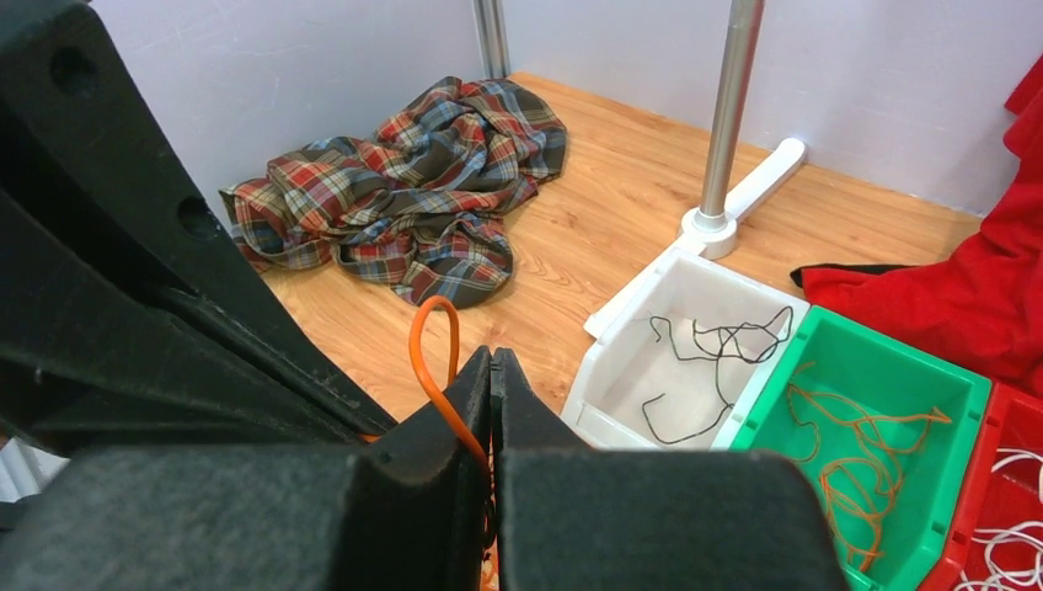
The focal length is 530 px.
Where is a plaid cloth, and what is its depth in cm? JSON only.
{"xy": [389, 202], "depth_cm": 57.0}
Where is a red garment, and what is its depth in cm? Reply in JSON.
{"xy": [957, 307], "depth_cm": 44.5}
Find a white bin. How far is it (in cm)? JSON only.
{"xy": [631, 369], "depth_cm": 48.3}
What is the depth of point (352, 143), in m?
0.64
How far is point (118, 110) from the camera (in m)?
0.09
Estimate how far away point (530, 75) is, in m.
0.85
